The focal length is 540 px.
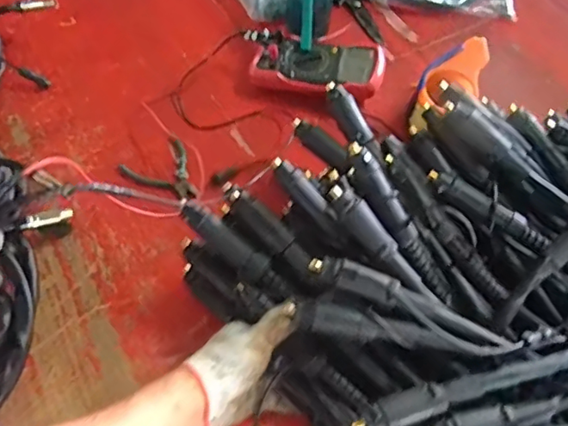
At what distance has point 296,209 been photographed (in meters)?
0.69

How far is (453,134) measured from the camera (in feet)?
2.11

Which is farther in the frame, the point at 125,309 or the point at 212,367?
the point at 125,309

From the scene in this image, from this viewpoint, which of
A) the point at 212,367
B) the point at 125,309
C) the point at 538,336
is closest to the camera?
the point at 212,367

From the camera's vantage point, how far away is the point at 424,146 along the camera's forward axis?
66.1 cm

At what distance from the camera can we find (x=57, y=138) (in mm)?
810

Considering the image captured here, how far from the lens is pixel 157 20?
961 millimetres

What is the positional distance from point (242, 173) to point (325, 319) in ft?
1.01

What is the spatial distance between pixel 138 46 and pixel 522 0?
0.68 m

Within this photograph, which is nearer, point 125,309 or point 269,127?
point 125,309

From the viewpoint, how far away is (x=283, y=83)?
828mm

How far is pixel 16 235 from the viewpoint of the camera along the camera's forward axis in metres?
0.67

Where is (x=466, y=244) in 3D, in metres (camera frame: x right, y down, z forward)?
(0.202, 0.035, 0.606)

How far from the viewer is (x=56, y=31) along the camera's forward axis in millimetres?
928

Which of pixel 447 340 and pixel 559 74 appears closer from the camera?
pixel 447 340

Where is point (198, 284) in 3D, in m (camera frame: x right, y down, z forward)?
(-0.099, 0.082, 0.628)

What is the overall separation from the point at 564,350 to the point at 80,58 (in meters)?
0.82

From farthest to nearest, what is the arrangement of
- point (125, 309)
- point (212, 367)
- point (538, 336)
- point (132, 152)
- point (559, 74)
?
1. point (559, 74)
2. point (132, 152)
3. point (125, 309)
4. point (538, 336)
5. point (212, 367)

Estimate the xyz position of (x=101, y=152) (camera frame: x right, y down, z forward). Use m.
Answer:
(-0.268, -0.088, 0.795)

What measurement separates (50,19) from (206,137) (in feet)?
1.24

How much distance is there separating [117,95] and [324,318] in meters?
0.53

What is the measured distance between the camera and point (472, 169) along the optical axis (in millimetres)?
649

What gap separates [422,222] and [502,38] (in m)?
0.50
